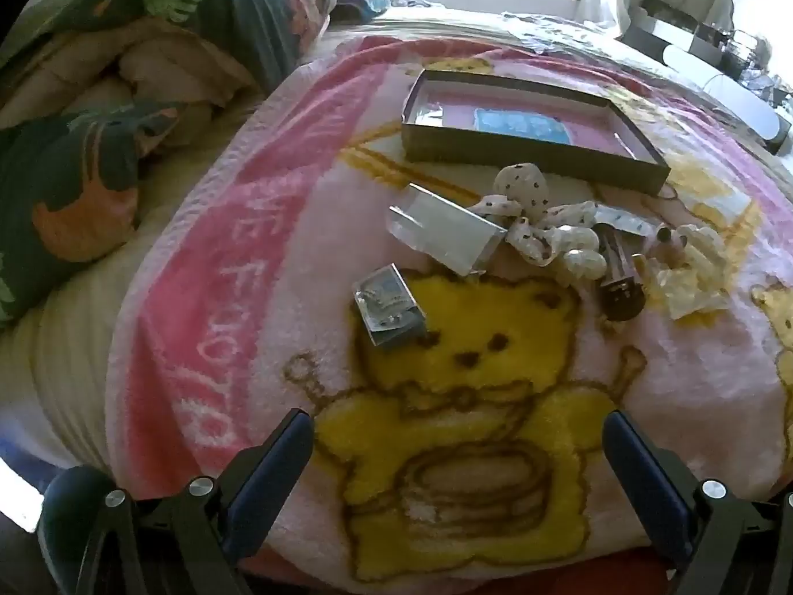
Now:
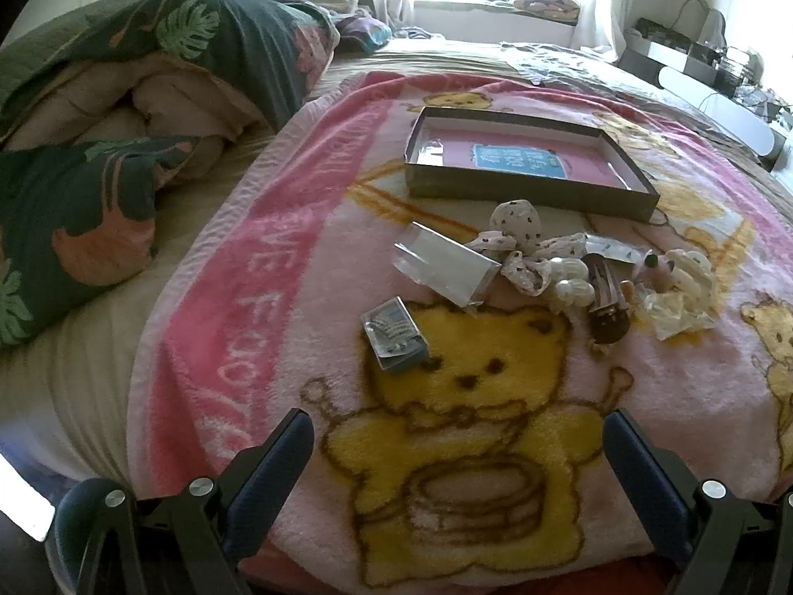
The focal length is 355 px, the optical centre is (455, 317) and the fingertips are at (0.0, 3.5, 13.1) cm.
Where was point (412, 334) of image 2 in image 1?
[407, 305]
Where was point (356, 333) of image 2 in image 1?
[346, 304]
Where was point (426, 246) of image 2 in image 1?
[424, 210]
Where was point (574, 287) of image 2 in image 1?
[584, 258]
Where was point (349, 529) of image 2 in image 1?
[338, 521]
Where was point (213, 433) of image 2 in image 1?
[191, 417]
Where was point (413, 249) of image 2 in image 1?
[410, 212]
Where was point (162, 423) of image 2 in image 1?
[139, 405]
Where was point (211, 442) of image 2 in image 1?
[189, 426]
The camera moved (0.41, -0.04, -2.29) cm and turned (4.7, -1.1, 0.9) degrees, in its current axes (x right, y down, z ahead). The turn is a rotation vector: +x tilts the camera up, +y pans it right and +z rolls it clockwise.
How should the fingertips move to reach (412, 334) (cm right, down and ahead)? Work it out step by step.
Match in image 1: (407, 305)
Lens distortion: small
Without the rotation = (407, 305) rotated by (-4.7, 1.1, -0.9) degrees = (414, 335)
Parallax in x = 414 - 412 = 2 px, too small to triangulate
Depth by eye ≈ 21.8 cm
Right of the camera = (x - centre x) · depth / focal length = (412 - 455) · 21.8 / 355 = -2.6 cm
Down from the camera = (y - centre y) · depth / focal length = (334 - 317) · 21.8 / 355 = 1.0 cm
From the fingertips = (right, down, depth) - fingertips = (-2.6, 1.0, 21.8) - (0.0, 3.5, 13.1) = (-2.6, -2.5, 8.7) cm
If I closed now, would that point be between the fingertips? no
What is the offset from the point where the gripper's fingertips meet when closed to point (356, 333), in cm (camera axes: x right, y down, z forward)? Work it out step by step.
Match in image 1: (346, 304)
Lens distortion: small
Without the rotation = (346, 304) rotated by (-4.7, 1.1, -0.9) degrees = (353, 335)
Parallax in x = 353 - 356 = -3 px, too small to triangulate
Depth by eye ≈ 24.6 cm
Right of the camera ≈ -7.1 cm
Down from the camera ≈ 1.1 cm
From the fingertips = (right, down, depth) - fingertips = (-7.1, 1.1, 24.6) - (0.0, 3.5, 13.1) = (-7.1, -2.4, 11.5) cm
If I closed now, would that point be between the fingertips? no
